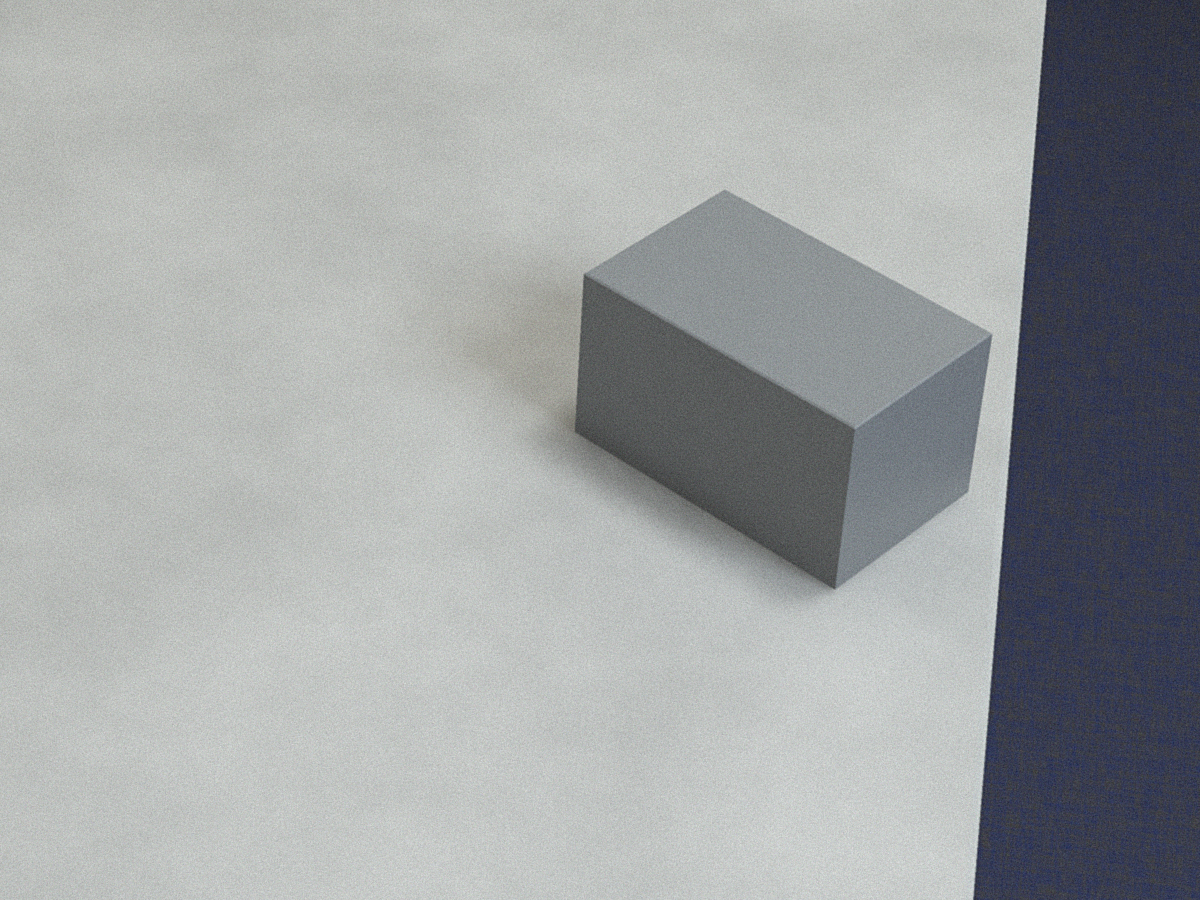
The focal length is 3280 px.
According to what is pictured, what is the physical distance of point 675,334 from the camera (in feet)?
2.563

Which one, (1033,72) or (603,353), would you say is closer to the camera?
(603,353)

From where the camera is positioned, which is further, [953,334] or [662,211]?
[662,211]

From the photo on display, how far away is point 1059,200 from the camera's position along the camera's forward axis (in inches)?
92.18

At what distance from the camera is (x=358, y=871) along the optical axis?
0.704 meters

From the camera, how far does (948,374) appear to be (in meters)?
0.776

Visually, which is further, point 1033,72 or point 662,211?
point 1033,72

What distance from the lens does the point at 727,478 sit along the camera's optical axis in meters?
0.792

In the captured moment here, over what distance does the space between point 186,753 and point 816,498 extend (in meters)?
0.159

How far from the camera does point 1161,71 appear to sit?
2484 mm

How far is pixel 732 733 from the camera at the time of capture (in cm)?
74.3

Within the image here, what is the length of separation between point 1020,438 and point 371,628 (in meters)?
1.398

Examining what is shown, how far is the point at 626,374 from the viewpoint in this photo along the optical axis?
0.801 m

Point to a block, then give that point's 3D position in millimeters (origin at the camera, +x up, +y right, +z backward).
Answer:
(780, 385), at (15, 42, -764)

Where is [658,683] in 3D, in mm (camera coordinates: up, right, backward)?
(-54, 13, -755)

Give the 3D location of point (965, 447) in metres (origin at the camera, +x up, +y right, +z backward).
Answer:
(0.001, 0.089, -0.801)

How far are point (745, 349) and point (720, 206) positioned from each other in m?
0.059

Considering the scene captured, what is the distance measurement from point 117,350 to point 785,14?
0.255 meters
